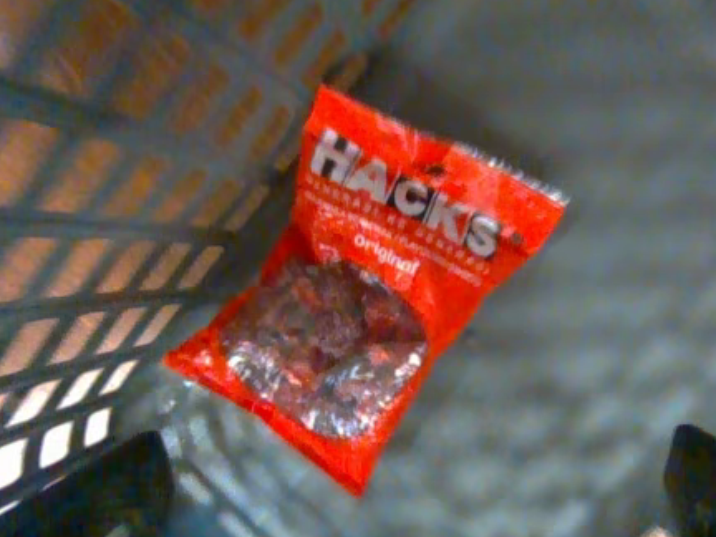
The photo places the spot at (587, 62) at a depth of 231 millimeters.
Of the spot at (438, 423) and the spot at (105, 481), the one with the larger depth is the spot at (438, 423).
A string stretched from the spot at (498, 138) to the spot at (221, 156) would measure 123 millimeters.
